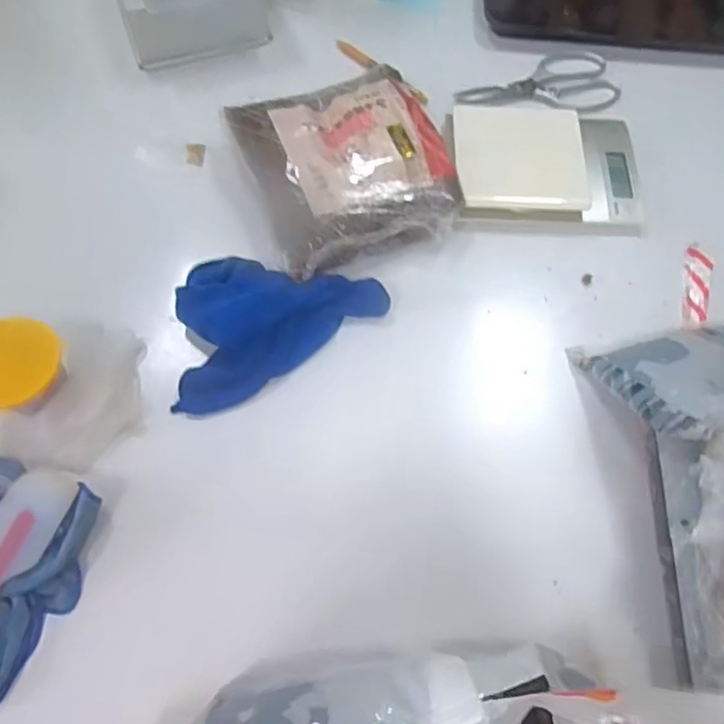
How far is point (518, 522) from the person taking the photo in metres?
0.55

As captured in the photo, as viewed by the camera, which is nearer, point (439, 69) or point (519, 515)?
point (519, 515)

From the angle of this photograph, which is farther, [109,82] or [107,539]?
[109,82]

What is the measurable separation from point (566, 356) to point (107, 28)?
652 mm

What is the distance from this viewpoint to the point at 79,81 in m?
0.71

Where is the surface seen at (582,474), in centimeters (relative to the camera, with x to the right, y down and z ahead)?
(19.7, 10.0, 56.9)

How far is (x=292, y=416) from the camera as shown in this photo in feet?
1.95

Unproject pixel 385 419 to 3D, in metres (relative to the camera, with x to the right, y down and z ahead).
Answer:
(0.022, 0.053, 0.591)

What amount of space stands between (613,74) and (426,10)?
0.823 ft

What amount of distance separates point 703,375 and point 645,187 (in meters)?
0.29

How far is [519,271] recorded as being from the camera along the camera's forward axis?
66.1 cm

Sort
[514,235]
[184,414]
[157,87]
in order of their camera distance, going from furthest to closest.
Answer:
1. [157,87]
2. [514,235]
3. [184,414]

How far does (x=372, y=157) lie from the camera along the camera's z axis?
644 millimetres

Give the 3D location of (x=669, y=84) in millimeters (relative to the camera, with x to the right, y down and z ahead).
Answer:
(380, -342, 787)

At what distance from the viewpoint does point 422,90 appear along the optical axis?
0.78 meters

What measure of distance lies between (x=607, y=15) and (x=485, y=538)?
68.9 centimetres

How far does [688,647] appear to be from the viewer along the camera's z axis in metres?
0.46

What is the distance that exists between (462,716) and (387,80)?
2.058 ft

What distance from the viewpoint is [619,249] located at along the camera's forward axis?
67.9 cm

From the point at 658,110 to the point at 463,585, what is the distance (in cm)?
60.6

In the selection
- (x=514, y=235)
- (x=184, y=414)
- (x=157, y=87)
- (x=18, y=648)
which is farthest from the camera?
(x=157, y=87)

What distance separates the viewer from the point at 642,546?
1.766ft
